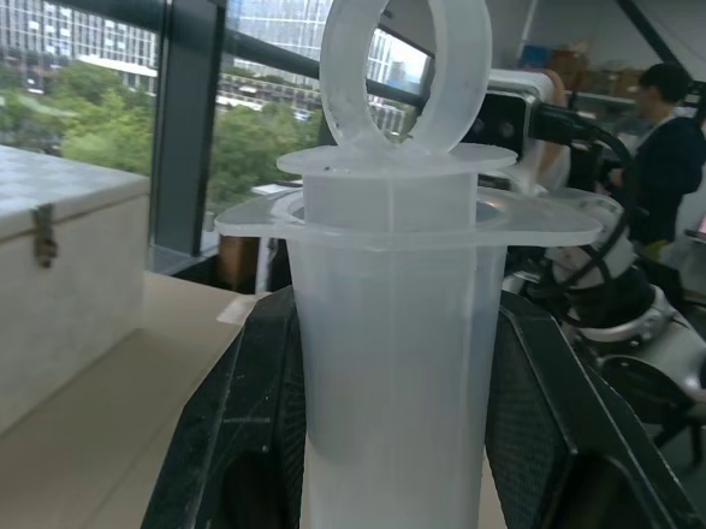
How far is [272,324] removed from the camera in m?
0.08

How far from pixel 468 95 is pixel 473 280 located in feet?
0.09

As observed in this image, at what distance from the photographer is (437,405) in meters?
0.08

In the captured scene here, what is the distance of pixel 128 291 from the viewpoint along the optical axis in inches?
19.74

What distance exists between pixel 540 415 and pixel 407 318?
0.072ft

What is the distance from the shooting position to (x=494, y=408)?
0.08 m

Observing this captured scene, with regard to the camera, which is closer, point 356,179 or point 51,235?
point 356,179

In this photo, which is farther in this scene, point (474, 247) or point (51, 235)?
point (51, 235)

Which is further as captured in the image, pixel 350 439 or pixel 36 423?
pixel 36 423

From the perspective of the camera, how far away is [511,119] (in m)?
0.25

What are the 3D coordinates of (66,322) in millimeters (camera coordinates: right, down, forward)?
(-252, 52, 410)

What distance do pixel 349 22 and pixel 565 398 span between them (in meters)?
0.06

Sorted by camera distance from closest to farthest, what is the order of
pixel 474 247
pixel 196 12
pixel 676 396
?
pixel 474 247
pixel 676 396
pixel 196 12

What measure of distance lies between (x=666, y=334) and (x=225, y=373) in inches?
15.62

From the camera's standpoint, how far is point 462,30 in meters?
0.07

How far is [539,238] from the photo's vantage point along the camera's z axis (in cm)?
6.9

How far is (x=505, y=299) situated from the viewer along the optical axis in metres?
0.08

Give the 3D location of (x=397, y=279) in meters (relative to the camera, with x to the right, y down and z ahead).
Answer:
(0.006, 0.002, 0.069)

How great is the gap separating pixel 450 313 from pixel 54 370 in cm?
43.9

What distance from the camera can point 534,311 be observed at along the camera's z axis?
80mm

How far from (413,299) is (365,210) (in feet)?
0.05

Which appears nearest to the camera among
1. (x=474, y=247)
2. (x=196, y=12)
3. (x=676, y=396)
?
(x=474, y=247)

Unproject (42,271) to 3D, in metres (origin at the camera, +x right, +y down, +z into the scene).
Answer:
(-0.242, 0.005, 0.363)
